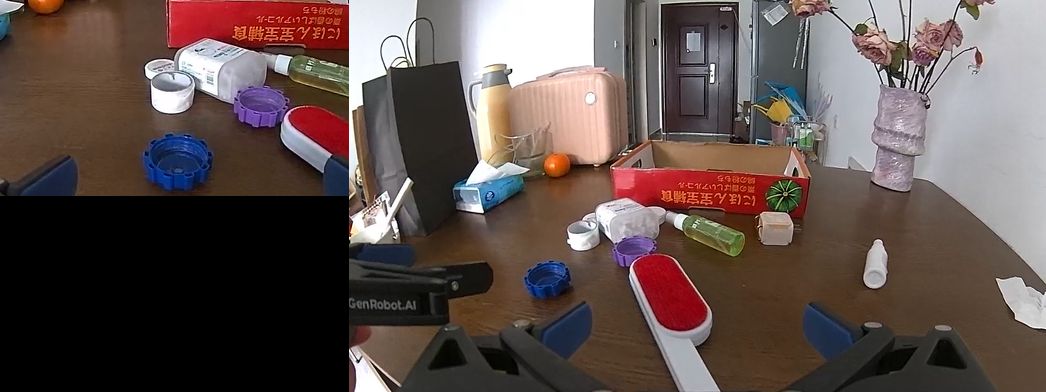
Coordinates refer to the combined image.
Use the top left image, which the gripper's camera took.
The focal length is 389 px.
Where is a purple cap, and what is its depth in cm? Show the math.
Location: (260, 106)
Endpoints: (233, 107), (287, 107)
Size in pixels = 287 - 233 = 54 px
Real size ≈ 5.4 cm
Depth = focal length × real size / size in pixels = 389 × 5.4 / 54 = 38.9 cm
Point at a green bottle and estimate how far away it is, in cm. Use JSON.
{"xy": [323, 76], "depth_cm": 42.5}
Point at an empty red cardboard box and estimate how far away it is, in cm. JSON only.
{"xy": [277, 23], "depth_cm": 51.7}
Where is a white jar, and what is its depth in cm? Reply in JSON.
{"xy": [220, 70], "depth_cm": 39.2}
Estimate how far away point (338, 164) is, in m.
0.126
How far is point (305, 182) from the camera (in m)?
0.303
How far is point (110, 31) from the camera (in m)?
0.571
